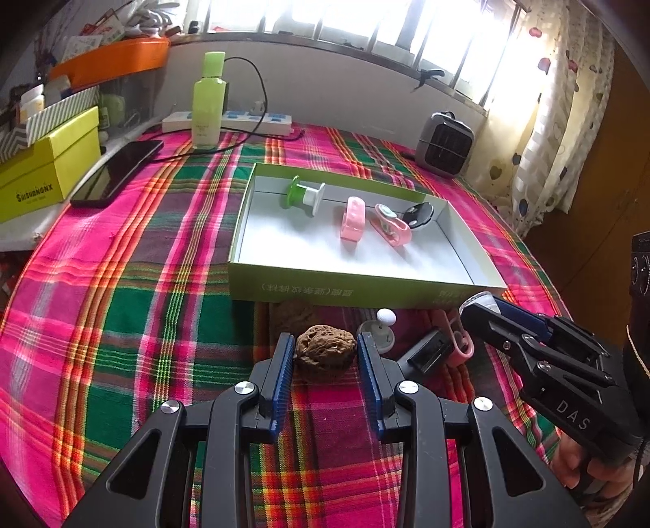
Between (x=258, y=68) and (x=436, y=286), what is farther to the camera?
(x=258, y=68)

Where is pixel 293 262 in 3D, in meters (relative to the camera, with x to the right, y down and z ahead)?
(-0.025, -0.011, 0.199)

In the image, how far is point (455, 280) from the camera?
0.237 meters

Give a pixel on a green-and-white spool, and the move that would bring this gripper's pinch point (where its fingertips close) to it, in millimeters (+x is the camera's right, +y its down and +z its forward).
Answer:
(303, 194), offset (-21, -113, 99)

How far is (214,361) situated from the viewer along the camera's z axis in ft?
0.439

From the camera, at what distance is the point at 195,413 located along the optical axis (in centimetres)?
6.6

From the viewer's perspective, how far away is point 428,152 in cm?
44.0

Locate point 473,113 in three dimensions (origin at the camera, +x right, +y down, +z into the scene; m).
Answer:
(0.476, -0.524, 0.573)

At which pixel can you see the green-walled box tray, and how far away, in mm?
(357,286), 162 mm

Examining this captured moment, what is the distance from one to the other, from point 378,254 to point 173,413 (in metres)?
0.208

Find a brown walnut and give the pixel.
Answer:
[325, 354]

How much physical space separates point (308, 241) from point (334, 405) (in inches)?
5.43

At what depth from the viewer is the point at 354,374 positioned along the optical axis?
0.492 feet

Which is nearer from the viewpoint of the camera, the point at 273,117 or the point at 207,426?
the point at 207,426

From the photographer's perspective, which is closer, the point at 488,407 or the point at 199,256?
the point at 488,407

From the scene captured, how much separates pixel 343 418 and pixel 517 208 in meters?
0.722

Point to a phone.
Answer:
(117, 173)

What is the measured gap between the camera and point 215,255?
185mm

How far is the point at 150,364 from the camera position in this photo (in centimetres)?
11.9

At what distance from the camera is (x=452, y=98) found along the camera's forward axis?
53.5cm

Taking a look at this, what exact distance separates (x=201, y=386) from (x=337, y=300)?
105 mm
